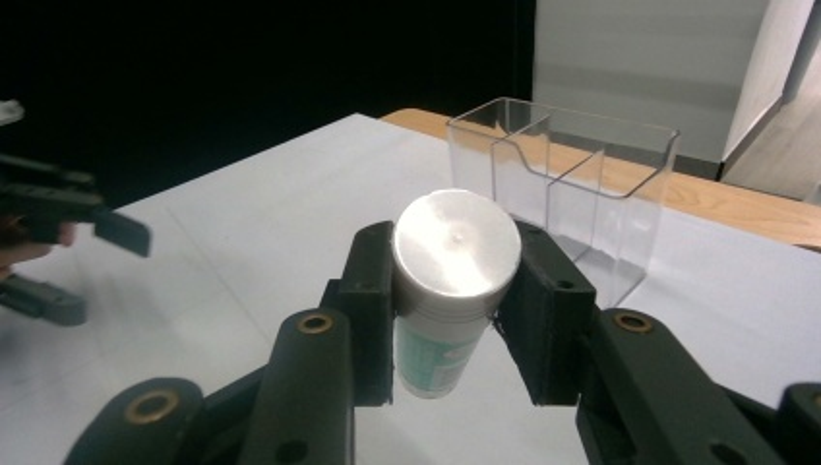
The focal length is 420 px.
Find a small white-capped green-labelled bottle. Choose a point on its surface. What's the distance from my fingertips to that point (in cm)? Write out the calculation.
Where the fingertips would meet: at (443, 256), depth ≈ 11.2 cm
Small white-capped green-labelled bottle: at (446, 291), depth ≈ 8.4 cm
Forward = object depth − fingertip depth = 8.4 − 11.2 = -2.8 cm
Right of the fingertips ≈ -0.2 cm
Down from the fingertips ≈ 0.5 cm
Straight-line distance = √(forward² + right² + down²) = √((-2.8)² + (-0.2)² + 0.5²) = 2.9 cm
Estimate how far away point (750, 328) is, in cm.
23.5
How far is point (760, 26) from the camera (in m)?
1.192
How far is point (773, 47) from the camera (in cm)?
140.0
